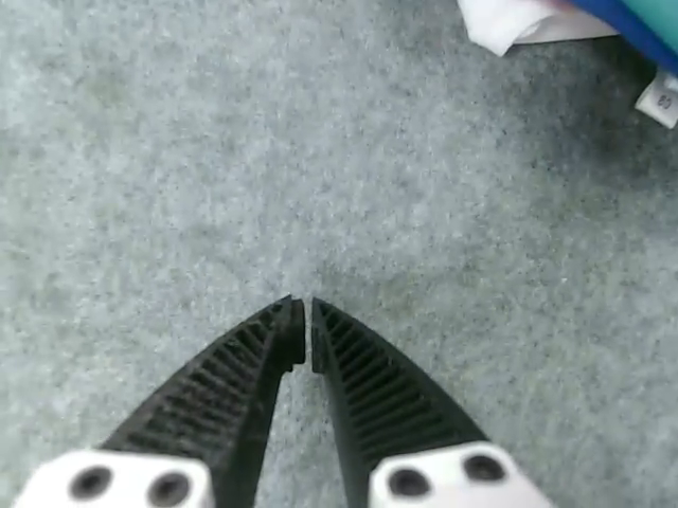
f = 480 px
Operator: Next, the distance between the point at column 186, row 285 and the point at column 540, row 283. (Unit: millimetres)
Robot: 104 mm
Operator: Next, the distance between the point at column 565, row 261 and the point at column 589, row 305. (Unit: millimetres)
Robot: 15 mm
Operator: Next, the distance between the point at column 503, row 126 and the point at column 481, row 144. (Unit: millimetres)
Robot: 9 mm
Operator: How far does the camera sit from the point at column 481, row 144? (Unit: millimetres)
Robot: 145 mm
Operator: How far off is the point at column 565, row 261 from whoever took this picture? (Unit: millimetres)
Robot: 144 mm
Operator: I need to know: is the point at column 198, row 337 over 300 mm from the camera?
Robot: nope
